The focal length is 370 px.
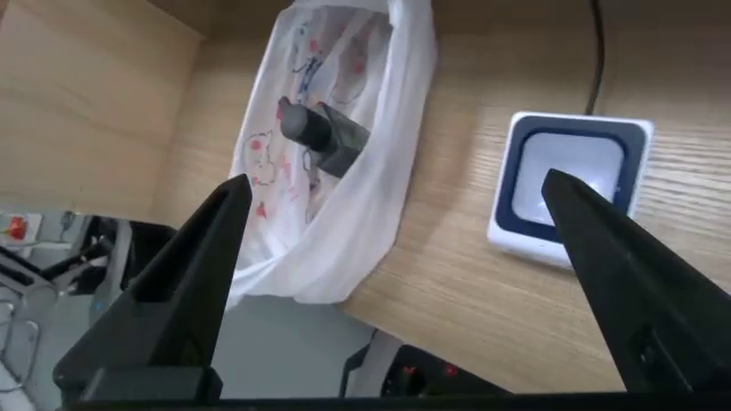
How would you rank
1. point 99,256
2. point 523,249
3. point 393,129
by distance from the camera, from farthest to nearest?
point 99,256 → point 393,129 → point 523,249

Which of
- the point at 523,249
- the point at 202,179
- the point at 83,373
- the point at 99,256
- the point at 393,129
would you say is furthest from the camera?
the point at 99,256

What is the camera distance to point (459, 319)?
0.342 m

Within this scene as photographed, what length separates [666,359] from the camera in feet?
0.239

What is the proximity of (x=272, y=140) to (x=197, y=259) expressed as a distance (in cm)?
36.3

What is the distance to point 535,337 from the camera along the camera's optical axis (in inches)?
12.12

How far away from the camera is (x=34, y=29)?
483 mm

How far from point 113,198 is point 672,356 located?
2.331 ft

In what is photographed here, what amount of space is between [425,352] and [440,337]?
0.025 m

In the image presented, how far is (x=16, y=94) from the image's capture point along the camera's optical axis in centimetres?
48.5

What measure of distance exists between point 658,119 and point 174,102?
26.38 inches

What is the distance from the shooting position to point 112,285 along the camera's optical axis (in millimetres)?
1533

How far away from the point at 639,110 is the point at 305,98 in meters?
0.335

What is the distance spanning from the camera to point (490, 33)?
0.394 metres

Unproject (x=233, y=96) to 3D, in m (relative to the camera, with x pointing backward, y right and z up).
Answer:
(-0.596, -0.211, 0.172)

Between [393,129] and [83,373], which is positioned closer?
[83,373]

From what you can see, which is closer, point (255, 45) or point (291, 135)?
point (291, 135)

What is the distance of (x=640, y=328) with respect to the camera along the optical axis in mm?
80

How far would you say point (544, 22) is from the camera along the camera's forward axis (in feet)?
1.202

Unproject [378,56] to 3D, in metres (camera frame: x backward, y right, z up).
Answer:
(-0.428, 0.015, 0.169)

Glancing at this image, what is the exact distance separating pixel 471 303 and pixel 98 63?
0.605 metres

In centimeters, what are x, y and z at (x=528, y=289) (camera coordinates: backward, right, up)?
(-31.8, 13.9, -7.3)
